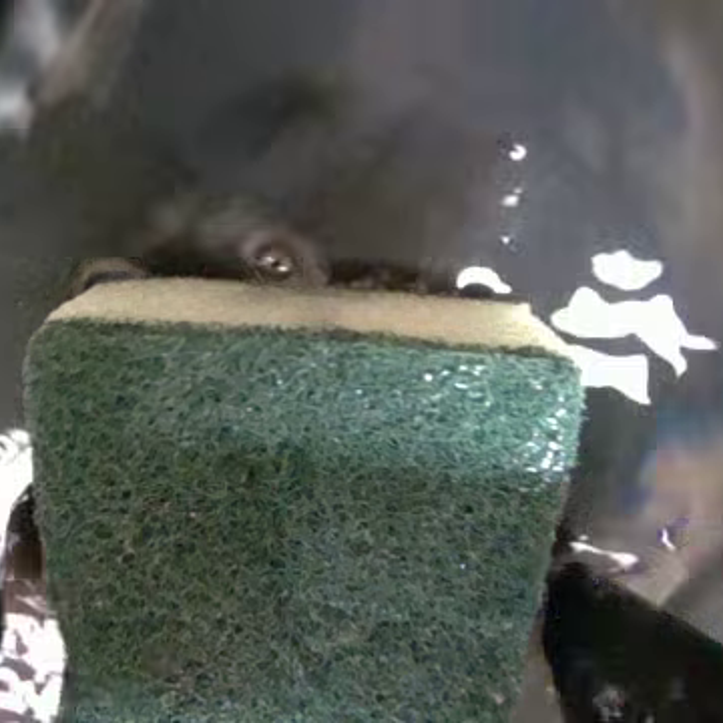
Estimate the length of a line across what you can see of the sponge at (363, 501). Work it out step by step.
Real span ≈ 6.2 cm
Edge pixels: (37, 501), (565, 501)
Apparent span = 565 - 37 = 528 px
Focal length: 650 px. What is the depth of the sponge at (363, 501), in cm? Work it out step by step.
Depth = focal length × real span / apparent span = 650 × 6.2 / 528 = 7.6 cm
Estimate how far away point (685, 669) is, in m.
0.072
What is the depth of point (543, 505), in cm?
7.4
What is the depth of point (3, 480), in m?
0.104
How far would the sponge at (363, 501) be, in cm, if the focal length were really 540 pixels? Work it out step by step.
Depth = focal length × real span / apparent span = 540 × 6.2 / 528 = 6.3 cm
